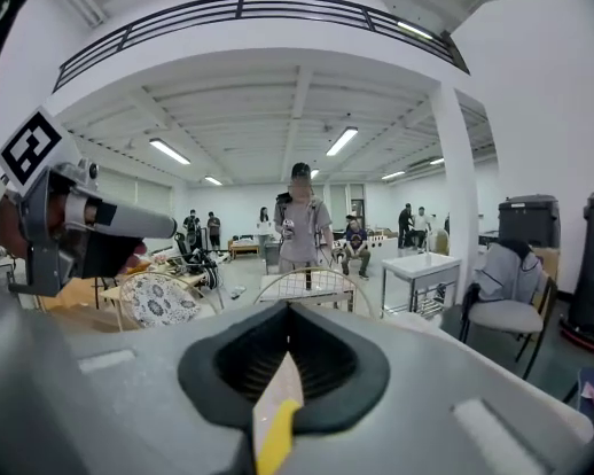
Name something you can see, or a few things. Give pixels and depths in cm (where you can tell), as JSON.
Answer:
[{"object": "hall", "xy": [301, 216], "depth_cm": 166.6}, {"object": "corn cob", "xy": [274, 440]}]

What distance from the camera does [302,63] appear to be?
1.07 metres

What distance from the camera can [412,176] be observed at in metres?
4.73

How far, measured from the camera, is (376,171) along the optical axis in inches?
201.55

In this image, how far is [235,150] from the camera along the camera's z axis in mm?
3435

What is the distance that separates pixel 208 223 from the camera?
521.1 cm

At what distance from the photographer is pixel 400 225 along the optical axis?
17.652ft

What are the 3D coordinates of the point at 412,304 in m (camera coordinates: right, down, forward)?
(1.009, 0.608, 1.342)

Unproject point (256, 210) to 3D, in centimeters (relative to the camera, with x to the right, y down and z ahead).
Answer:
(-129.7, -85.1, 533.0)

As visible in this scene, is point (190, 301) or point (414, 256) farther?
point (414, 256)

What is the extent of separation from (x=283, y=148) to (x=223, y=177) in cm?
224.4

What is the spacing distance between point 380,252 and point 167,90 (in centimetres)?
533.1

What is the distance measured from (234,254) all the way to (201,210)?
182.9 cm

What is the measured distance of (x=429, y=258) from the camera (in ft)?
4.59

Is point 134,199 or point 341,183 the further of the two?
point 341,183

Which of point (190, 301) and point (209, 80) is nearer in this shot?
point (190, 301)

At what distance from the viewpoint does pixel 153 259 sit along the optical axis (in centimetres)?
170.5

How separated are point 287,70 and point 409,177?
5.13 meters
